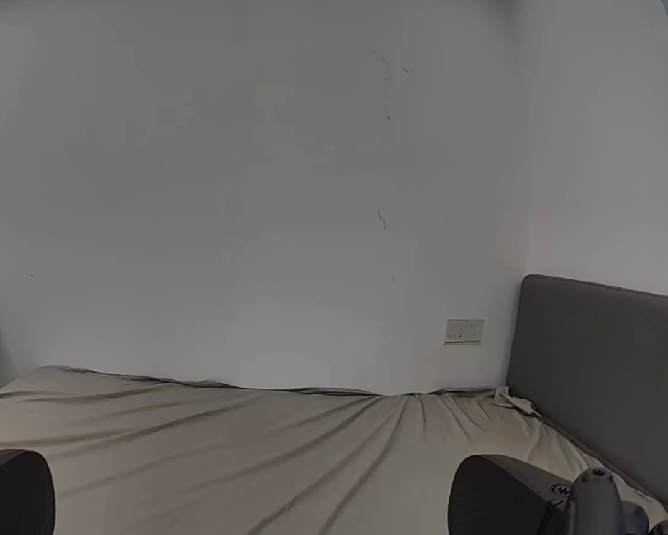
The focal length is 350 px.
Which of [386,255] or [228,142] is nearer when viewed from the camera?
[228,142]

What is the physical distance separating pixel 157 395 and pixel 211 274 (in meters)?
0.47

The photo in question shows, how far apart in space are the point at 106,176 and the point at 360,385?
1252mm

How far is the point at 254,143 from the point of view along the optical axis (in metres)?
1.19

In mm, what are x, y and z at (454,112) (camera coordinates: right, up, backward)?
(508, 617, -1315)

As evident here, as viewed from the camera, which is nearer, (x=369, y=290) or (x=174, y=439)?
(x=174, y=439)

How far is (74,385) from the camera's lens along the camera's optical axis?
97.2 cm

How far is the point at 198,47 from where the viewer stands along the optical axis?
1.12 m

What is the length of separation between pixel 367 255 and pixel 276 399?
0.61 m

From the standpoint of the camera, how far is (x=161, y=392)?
3.514ft

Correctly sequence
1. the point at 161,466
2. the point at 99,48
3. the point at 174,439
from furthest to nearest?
the point at 99,48 → the point at 174,439 → the point at 161,466

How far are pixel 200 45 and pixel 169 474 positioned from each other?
1.42 m

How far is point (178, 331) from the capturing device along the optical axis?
3.869ft

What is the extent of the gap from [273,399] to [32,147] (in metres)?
1.39

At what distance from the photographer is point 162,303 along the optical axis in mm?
1161

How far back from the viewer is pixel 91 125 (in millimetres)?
1057

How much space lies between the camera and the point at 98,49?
1.03 m

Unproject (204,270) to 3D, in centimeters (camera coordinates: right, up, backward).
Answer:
(-45.4, -0.8, -118.2)

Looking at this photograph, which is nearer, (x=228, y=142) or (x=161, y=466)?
(x=161, y=466)

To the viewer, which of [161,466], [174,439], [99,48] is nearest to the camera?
[161,466]

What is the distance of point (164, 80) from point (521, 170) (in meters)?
1.47

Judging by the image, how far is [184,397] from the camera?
1.07 metres

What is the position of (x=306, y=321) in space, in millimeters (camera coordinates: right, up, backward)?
(-98, -196, -1264)
